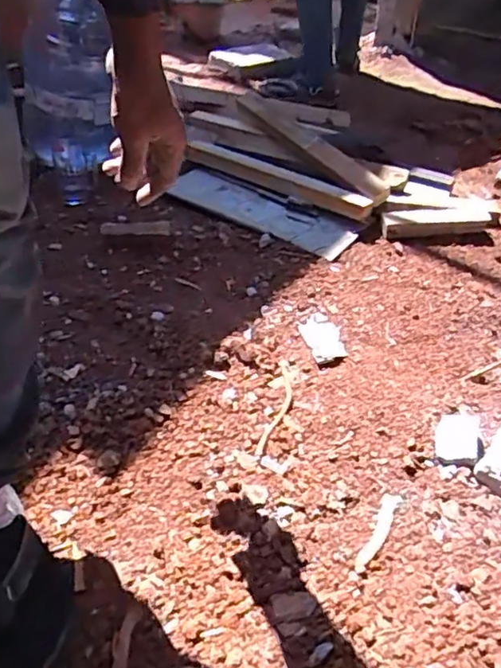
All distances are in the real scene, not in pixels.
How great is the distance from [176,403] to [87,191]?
655 millimetres

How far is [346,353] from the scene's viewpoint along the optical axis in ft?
3.261

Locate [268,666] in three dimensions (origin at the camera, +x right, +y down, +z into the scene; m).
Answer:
(0.019, 0.354, 0.643)

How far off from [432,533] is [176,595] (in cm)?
32.5

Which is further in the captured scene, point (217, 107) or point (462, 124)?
point (462, 124)

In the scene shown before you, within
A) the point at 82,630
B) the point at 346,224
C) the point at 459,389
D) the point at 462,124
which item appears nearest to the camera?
the point at 82,630

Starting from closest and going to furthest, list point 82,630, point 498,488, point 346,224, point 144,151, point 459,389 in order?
point 144,151, point 82,630, point 498,488, point 459,389, point 346,224

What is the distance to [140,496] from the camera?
79.7 centimetres

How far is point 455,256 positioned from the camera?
1270mm

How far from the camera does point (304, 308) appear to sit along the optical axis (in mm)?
1087

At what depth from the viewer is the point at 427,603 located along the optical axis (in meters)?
0.683

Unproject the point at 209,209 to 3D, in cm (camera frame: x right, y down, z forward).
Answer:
(-9.4, -28.2, 135.1)

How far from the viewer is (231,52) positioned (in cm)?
205.2

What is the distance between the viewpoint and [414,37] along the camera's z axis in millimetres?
2264

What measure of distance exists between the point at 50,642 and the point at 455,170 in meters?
1.445

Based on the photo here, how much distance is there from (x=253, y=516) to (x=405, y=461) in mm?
230

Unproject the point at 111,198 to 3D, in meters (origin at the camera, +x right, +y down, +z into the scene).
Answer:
(-0.313, -0.305, 1.350)

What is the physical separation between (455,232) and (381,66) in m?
1.242

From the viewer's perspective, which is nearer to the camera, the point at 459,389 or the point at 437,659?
the point at 437,659

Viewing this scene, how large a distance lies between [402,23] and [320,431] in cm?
198.6

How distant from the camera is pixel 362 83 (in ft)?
6.937

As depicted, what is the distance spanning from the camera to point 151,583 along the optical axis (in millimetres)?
708
